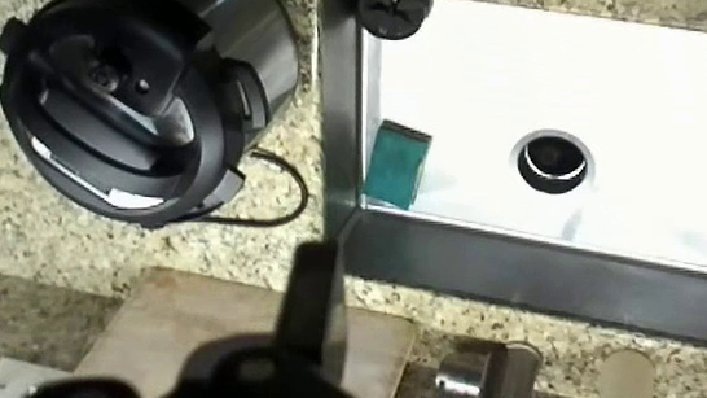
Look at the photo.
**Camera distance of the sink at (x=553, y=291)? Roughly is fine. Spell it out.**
one hundred nineteen centimetres

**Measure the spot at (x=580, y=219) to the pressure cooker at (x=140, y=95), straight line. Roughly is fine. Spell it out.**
sixty-five centimetres

